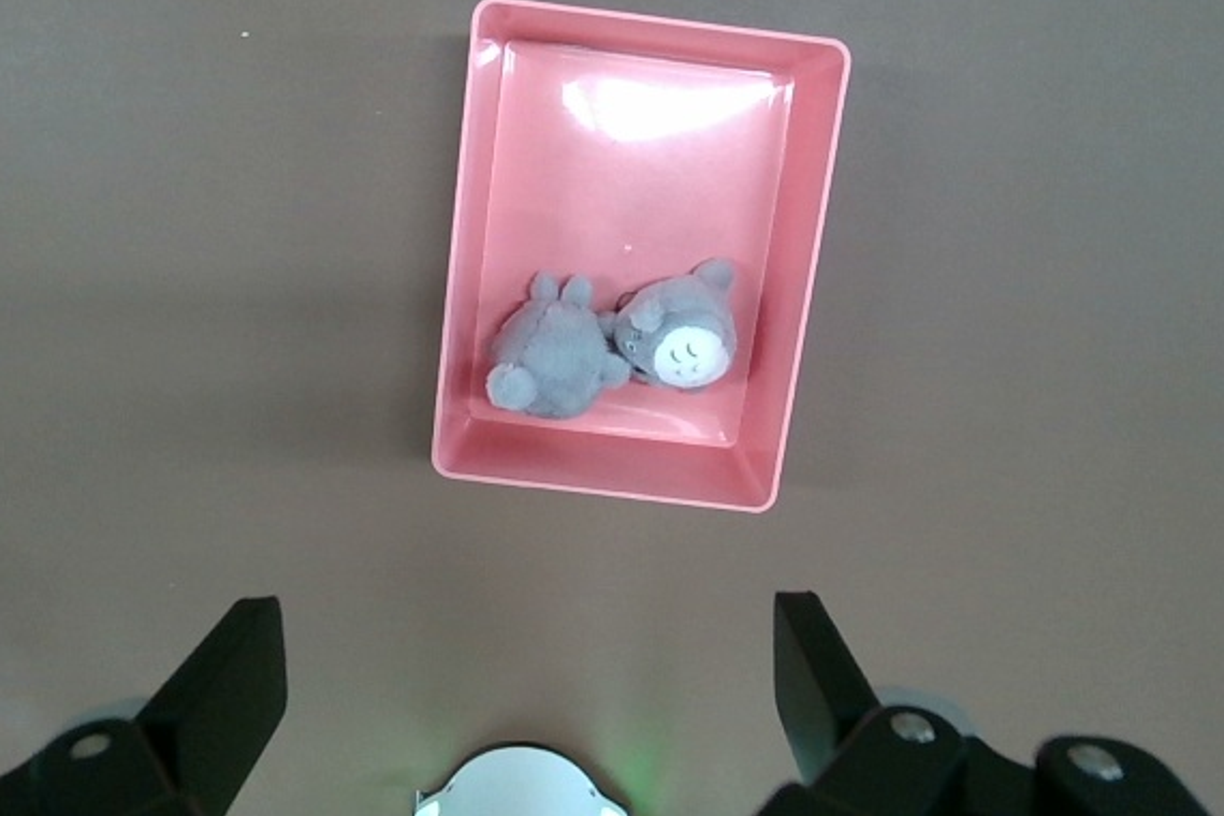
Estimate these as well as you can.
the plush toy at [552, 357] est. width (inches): 4
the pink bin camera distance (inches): 25
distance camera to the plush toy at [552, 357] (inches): 23
